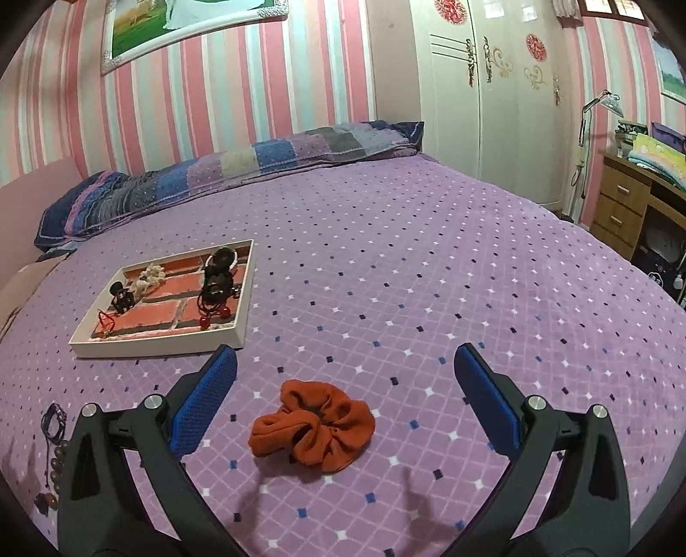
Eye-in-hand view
<question>How far back from the lens is the surface at <157, 325> (m)? Just the number.</question>
<answer>0.328</answer>
<question>depth of the surface at <473, 481>
Give it in m. Just the number.</question>
<answer>0.135</answer>
<question>From the camera's point of view, is the surface at <178, 96> or the surface at <305, 224> farther away?</question>
<answer>surface at <178, 96></answer>
